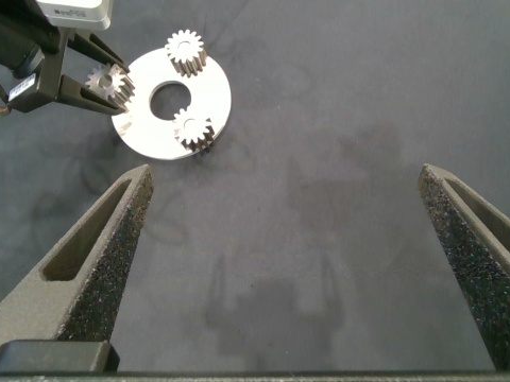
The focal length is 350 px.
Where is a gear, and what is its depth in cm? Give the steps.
Position in the image: (186, 51)
Edges: (171, 61), (203, 45)
Size in the image = sqrt((203 - 171)^2 + (61 - 45)^2) = 36 px
Real size ≈ 3.8 cm
Depth = focal length * real size / size in the image = 350 * 3.8 / 36 = 36.9 cm
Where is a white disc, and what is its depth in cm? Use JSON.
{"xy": [146, 132], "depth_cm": 38.3}
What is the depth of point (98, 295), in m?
0.08
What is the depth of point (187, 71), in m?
0.39
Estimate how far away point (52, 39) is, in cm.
27.2
